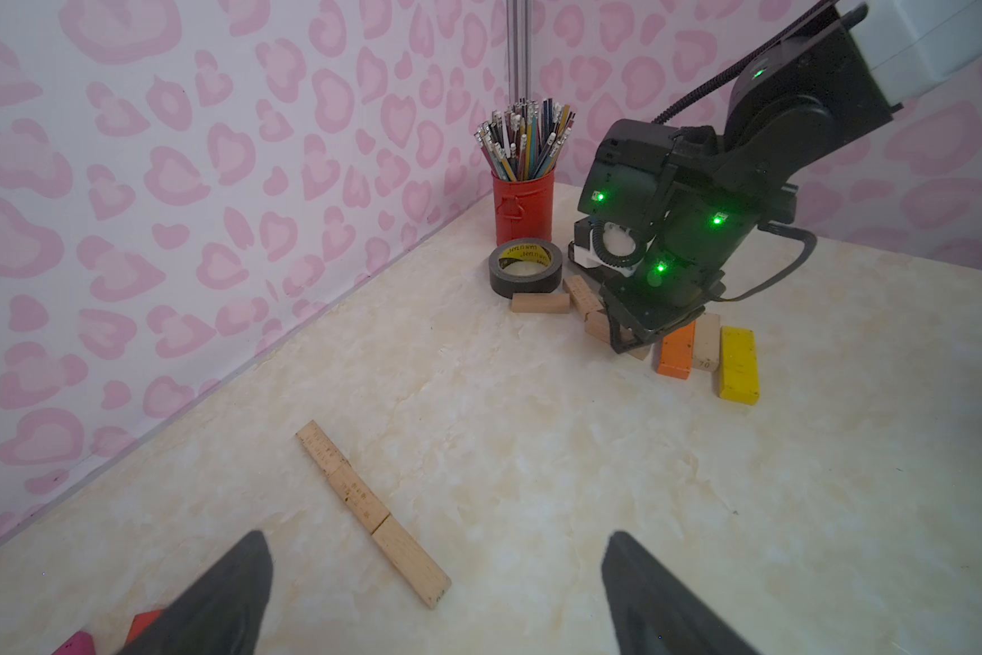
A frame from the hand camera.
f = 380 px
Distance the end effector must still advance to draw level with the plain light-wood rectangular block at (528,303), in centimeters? 41.0 cm
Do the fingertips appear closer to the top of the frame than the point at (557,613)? yes
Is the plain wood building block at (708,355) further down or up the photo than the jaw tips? up
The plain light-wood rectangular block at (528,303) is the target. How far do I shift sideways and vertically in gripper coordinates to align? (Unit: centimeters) right 12.4 cm; down 10.7 cm
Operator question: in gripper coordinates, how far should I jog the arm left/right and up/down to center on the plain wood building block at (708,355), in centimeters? right 29.1 cm; down 11.3 cm
